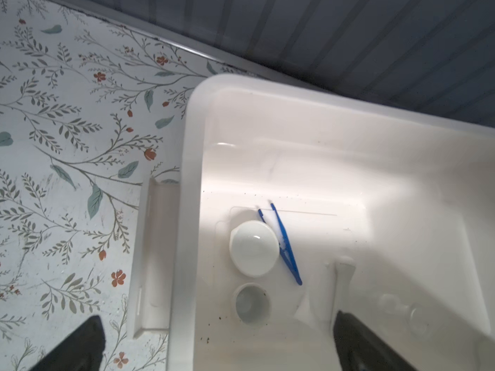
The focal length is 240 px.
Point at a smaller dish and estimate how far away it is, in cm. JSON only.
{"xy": [253, 241], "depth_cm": 29.8}
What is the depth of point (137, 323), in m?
0.137
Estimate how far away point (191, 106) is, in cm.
15.5
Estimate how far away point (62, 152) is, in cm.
29.5
